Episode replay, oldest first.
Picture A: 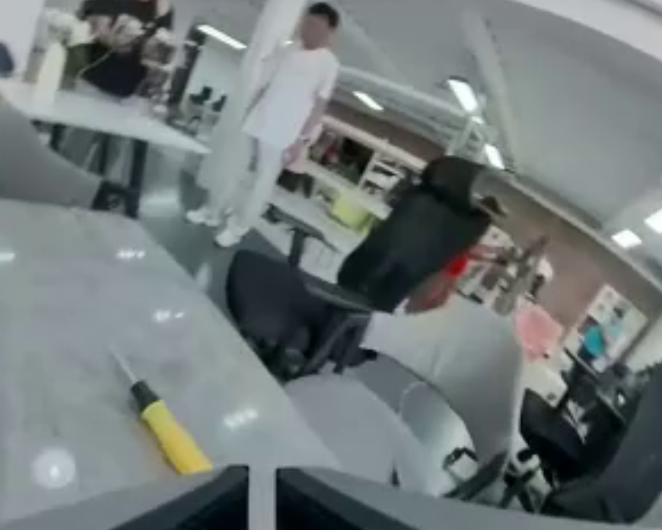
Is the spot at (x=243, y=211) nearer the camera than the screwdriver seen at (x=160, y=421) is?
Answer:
No.
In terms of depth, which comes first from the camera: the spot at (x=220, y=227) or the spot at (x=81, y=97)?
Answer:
The spot at (x=81, y=97).
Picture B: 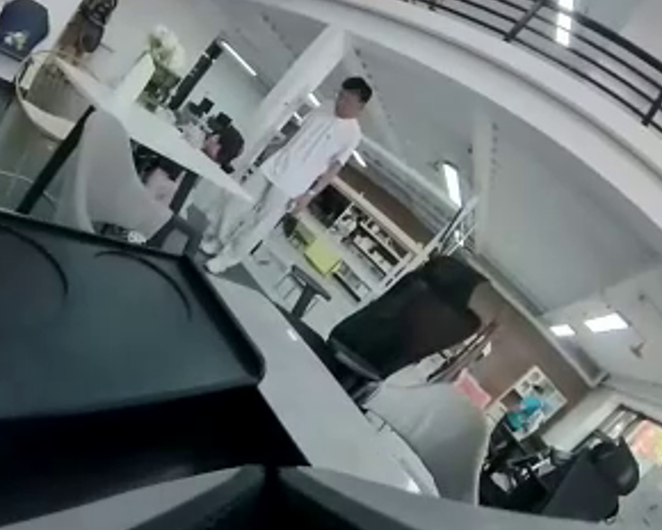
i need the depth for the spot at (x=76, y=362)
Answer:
13.6 centimeters.
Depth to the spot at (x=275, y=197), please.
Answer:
235.3 centimeters.
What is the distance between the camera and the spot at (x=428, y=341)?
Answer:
129.3 centimeters.
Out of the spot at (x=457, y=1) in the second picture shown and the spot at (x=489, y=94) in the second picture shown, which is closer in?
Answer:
The spot at (x=489, y=94) in the second picture shown.
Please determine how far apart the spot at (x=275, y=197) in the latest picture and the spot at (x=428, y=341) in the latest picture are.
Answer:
150.3 centimeters.
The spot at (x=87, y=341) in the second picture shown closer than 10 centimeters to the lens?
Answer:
No.
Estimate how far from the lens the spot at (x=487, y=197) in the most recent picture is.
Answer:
482.3 centimeters.
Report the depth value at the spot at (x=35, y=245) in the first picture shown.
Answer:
30.2 centimeters.
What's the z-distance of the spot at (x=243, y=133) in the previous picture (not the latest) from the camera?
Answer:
219.3 centimeters.
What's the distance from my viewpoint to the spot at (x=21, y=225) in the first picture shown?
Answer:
31.5 centimeters.
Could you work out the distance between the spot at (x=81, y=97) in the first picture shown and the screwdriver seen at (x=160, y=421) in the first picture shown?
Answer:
147.2 centimeters.
